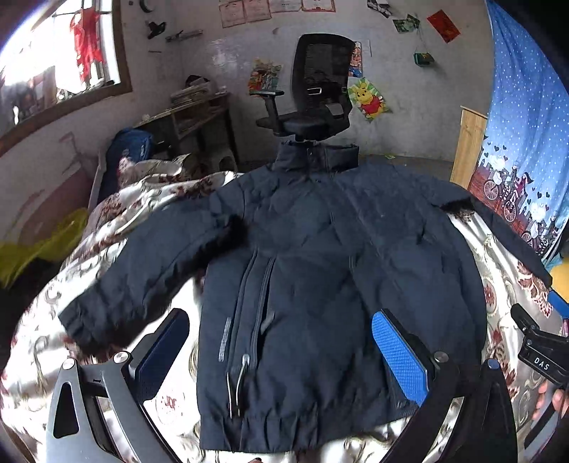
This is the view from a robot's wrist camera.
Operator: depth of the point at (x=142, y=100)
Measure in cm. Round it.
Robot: ~93 centimeters
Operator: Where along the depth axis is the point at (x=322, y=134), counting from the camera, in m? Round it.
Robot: ~1.07 meters
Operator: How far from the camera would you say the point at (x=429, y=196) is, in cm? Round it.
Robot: ~42 centimeters
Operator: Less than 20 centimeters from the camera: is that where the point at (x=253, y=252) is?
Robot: no
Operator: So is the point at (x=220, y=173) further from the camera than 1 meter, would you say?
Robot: no
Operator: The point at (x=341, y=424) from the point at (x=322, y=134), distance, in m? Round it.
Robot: ~1.22 meters
